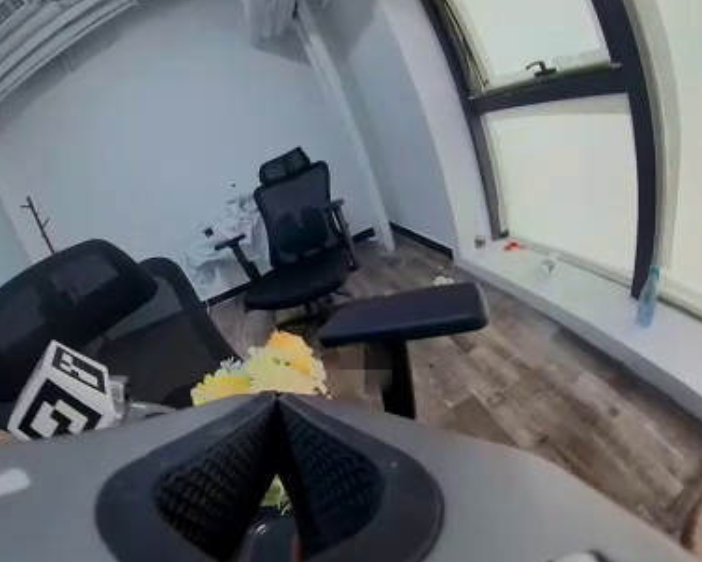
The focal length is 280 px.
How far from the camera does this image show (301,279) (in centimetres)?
132.8

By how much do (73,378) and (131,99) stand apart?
8.362ft

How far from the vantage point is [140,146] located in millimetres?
1692

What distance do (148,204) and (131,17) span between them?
1.67 metres

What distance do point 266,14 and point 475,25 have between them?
1.34 meters

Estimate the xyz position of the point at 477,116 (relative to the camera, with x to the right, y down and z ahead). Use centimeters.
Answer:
(72.7, -86.7, 140.0)

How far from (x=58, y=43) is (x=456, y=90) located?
111.84 inches

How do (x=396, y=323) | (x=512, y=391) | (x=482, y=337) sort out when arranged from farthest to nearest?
(x=482, y=337), (x=512, y=391), (x=396, y=323)

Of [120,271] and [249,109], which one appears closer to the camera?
[120,271]

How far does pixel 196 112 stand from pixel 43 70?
1.61 metres

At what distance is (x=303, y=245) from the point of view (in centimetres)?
164.4

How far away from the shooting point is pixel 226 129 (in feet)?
6.20

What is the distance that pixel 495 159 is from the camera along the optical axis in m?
1.51

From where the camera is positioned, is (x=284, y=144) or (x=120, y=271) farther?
(x=284, y=144)

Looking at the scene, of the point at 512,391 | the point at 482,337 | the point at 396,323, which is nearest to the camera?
the point at 396,323

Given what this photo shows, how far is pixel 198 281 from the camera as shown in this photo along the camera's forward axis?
71.52 inches

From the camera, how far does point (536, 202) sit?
1.40m

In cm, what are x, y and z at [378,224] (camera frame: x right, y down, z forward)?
(22.2, -43.9, 224.3)

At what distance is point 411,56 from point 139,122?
204.6 cm

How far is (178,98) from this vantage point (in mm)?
1673

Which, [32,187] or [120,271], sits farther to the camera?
[32,187]

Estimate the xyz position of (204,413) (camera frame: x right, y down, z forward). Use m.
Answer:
(-0.049, 0.048, 0.086)

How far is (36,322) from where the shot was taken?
0.960 ft
